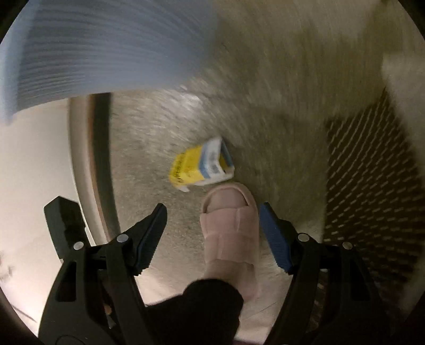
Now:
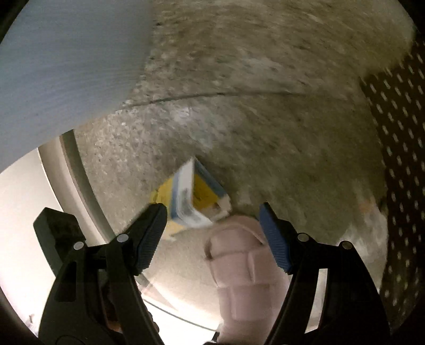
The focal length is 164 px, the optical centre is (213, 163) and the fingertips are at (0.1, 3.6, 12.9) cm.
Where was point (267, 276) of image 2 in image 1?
[247, 230]
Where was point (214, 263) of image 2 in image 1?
[209, 215]
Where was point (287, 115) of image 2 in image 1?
[281, 127]
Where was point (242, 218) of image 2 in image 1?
[239, 184]
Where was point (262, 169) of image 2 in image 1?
[259, 154]
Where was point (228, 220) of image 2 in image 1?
[228, 183]
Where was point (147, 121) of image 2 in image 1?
[195, 105]
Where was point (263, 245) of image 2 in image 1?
[249, 207]
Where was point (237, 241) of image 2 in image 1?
[232, 199]
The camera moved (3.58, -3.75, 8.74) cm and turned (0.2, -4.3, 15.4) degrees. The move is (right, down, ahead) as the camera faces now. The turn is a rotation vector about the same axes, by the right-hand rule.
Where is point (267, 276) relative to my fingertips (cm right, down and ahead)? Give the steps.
Match in image 1: (247, 230)
Lens distortion: too large to triangulate
Estimated depth ≈ 13.5 cm
Right of the camera ≈ 5.7 cm
Down from the camera ≈ 11.8 cm
Offset = (right, down, depth) - fingertips = (5.7, 11.8, 13.5) - (0.1, 3.6, 12.9) = (5.6, 8.2, 0.6) cm
Between the fingers? no
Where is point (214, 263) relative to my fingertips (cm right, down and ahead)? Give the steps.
Match in image 1: (209, 215)
Lens distortion: too large to triangulate
Estimated depth ≈ 16.7 cm
Right of the camera ≈ 0.2 cm
Down from the camera ≈ 11.8 cm
Offset = (right, down, depth) - fingertips = (0.2, 11.8, 16.7) - (0.1, 3.6, 12.9) = (0.1, 8.2, 3.8) cm
Between the fingers? no
